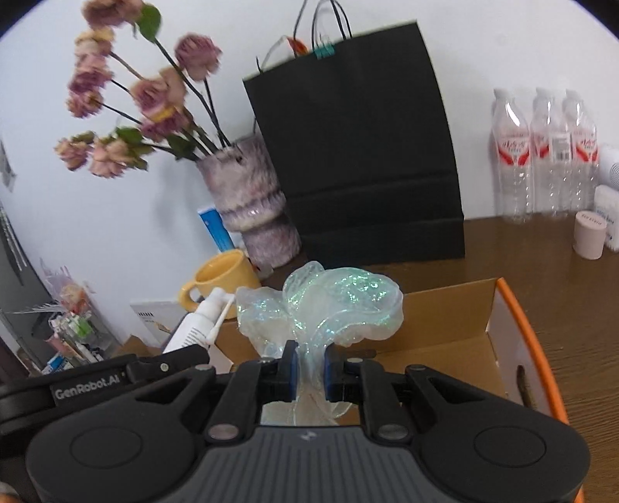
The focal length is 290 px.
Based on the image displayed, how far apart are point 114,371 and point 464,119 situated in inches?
20.48

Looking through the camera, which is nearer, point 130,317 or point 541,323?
point 541,323

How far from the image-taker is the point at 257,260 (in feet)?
1.754

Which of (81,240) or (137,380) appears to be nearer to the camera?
(137,380)

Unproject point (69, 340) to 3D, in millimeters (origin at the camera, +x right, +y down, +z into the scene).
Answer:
(-1428, 362, 1241)

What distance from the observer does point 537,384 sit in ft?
0.471

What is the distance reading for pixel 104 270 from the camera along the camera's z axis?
1035mm

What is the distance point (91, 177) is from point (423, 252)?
3.289ft

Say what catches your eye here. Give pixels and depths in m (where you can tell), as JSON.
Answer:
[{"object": "crumpled iridescent plastic bag", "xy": [329, 306], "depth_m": 0.142}, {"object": "small pink cup", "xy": [590, 234]}]

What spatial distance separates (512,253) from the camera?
0.342 metres

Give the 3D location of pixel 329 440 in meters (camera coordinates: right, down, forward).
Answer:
(0.004, 0.034, 0.054)

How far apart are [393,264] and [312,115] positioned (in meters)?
0.245

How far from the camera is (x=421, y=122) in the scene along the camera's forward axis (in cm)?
28.7

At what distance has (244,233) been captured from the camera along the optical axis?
510 millimetres

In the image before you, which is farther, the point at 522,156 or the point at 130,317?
the point at 130,317

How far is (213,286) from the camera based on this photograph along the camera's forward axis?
1.374 ft

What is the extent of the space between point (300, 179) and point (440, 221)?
205 millimetres

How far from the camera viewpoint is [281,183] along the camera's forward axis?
1.357ft
